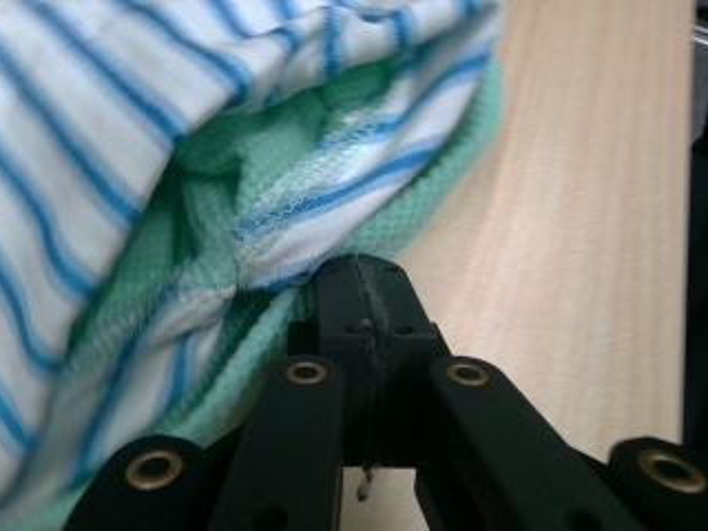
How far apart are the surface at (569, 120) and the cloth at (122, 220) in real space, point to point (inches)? 5 inches
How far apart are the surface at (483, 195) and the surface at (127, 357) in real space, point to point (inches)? 4 inches
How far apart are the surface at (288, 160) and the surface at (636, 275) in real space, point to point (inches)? 4 inches
